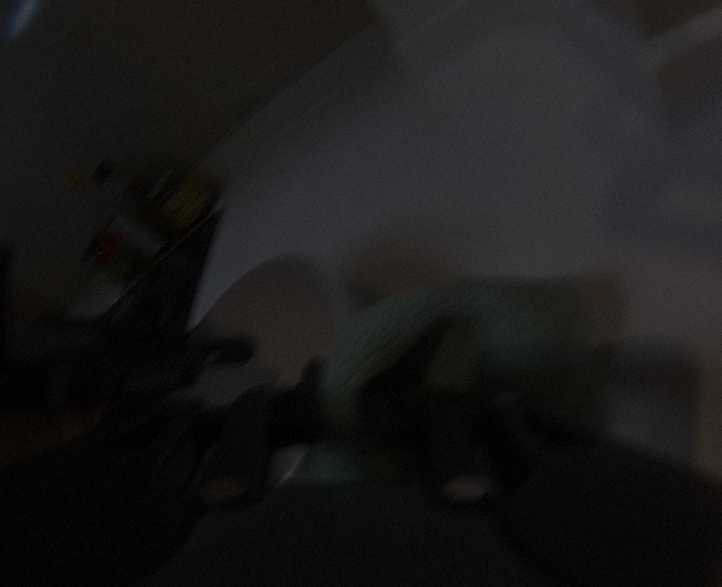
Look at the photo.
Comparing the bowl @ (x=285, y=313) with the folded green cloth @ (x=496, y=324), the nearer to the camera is the folded green cloth.
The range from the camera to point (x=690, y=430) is thirteen centimetres.
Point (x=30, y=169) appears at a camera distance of sixty-one centimetres.
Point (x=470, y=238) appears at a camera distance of twenty-six centimetres.
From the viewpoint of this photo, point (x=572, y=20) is twenty-two centimetres away.
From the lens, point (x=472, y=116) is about thirty-two centimetres away.
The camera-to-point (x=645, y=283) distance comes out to seventeen centimetres.
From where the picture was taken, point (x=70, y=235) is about seventy-six centimetres away.
